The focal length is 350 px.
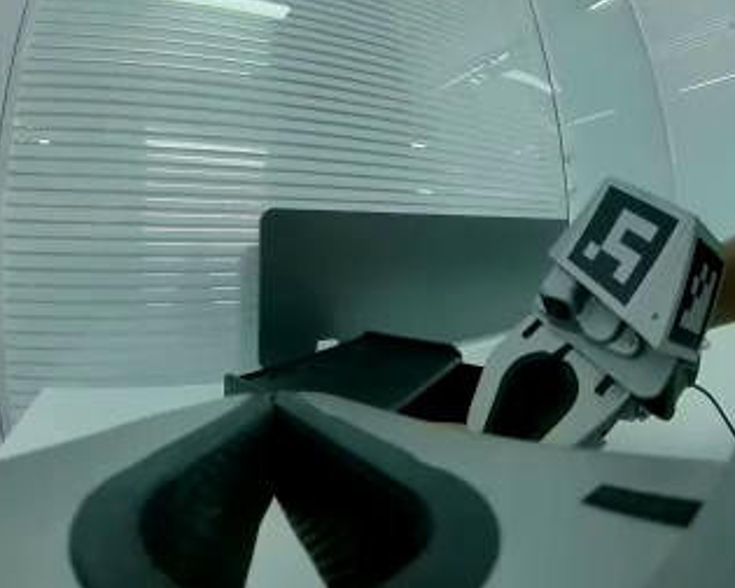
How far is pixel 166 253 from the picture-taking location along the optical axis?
1.380 ft

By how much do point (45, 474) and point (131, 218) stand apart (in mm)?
445

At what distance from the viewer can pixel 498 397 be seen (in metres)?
0.239

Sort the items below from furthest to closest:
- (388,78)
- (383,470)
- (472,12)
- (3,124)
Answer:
(472,12), (388,78), (3,124), (383,470)

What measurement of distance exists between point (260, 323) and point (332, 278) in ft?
0.413

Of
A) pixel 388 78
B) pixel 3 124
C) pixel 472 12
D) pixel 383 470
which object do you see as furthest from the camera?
pixel 472 12

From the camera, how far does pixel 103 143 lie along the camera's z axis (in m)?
0.349

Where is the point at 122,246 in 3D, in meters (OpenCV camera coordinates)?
(-0.319, -0.051, 0.387)

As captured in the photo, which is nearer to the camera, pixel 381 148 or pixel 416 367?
pixel 416 367

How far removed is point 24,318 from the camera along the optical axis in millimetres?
327

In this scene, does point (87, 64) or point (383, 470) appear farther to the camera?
point (87, 64)

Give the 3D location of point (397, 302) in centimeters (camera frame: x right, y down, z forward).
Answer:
(5.0, 1.4, 60.0)

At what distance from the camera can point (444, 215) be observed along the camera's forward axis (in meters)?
0.634

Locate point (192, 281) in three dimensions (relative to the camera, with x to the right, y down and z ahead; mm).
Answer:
(-238, -11, 446)

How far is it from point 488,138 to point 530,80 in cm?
29.0

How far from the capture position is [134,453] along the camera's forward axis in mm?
61

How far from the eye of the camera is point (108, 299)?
0.387 m

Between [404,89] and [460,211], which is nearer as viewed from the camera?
[404,89]

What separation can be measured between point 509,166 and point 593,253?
67.2cm

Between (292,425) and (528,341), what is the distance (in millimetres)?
196

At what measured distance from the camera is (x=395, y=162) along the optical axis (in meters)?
0.609

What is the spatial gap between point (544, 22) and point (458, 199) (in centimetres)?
75.6

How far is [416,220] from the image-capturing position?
59.9 cm
